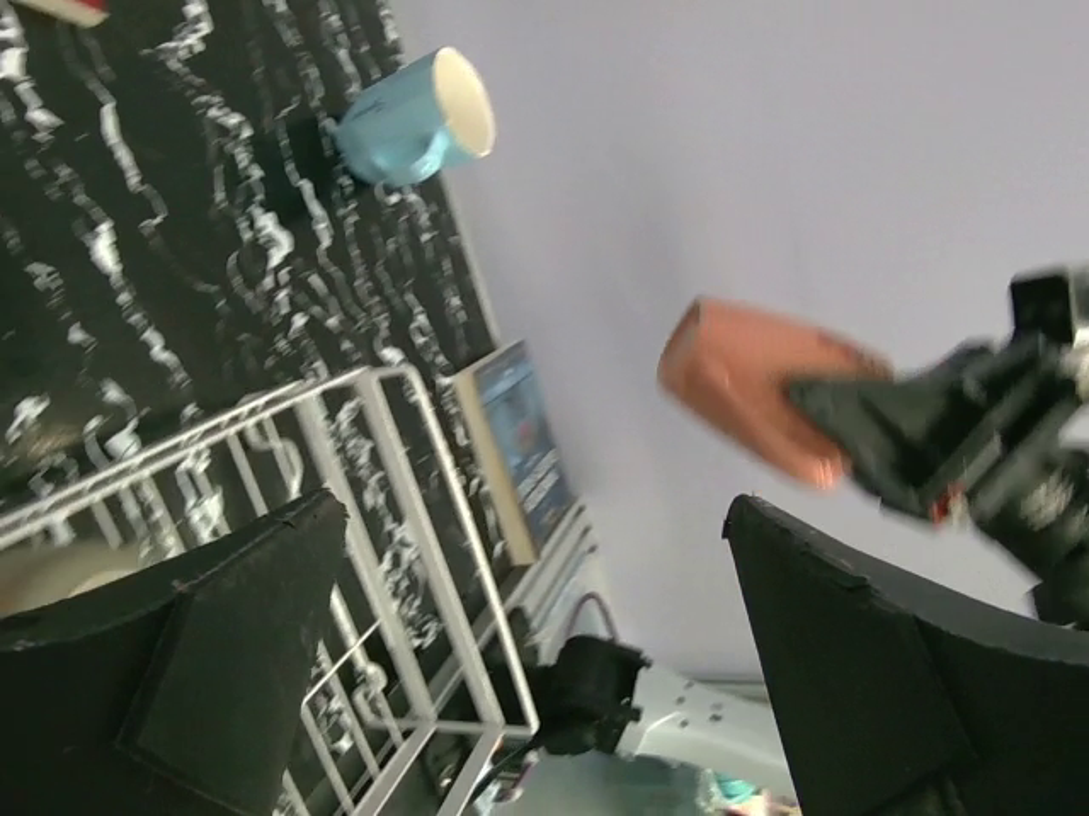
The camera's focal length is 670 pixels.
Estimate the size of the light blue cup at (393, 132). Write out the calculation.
Real size ≈ 12.9 cm
Endpoints: (340, 156), (485, 92)
Size in pixels = √((485 - 340)² + (156 - 92)²) = 158 px
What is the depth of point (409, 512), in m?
0.40
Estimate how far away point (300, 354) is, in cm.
47.6
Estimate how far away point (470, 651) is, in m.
0.42
